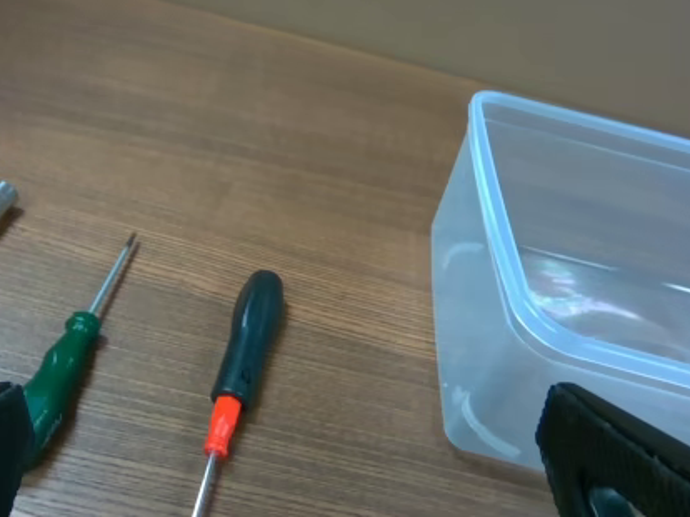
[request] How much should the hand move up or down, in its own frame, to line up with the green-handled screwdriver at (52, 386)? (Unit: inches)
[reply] down by 3.4
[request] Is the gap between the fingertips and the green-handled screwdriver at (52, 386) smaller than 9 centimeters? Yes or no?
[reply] No
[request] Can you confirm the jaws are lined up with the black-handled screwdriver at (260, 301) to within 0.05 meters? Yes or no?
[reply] No
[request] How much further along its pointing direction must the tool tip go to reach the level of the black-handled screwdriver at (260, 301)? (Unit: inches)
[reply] 6.0
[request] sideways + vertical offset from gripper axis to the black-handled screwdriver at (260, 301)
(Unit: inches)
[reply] left by 0.5, down by 3.3
